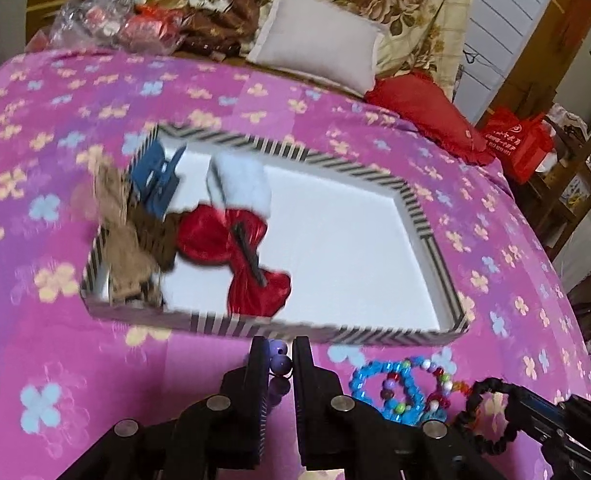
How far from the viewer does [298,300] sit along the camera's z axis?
251 millimetres

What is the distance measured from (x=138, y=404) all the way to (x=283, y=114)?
1.440 ft

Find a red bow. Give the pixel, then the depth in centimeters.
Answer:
[233, 244], 23.2 centimeters

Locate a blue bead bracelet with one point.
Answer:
(379, 388)

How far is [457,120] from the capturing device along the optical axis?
0.739 m

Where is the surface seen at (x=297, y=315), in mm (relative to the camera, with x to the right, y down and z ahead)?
(2, 62, 240)

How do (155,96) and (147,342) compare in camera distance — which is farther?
(155,96)

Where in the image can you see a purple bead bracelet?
[279, 364]

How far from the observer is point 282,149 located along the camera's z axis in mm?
347

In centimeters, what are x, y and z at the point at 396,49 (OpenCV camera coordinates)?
(37.3, -70.3, 89.0)

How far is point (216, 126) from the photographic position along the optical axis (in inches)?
14.97

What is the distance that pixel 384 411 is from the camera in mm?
198

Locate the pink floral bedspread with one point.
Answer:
[14,331]

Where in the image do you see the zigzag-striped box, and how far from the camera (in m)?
(427, 244), 0.333 m

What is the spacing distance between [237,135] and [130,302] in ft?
0.763

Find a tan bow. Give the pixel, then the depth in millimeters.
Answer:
(121, 233), 177 millimeters

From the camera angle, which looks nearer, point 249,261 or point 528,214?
point 249,261

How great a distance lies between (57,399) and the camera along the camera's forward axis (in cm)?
13.1

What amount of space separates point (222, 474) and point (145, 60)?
0.736m

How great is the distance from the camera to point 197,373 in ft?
0.601

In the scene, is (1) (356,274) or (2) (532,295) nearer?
(1) (356,274)

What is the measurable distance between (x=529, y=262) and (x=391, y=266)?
44.4 centimetres

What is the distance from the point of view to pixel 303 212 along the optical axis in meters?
0.326
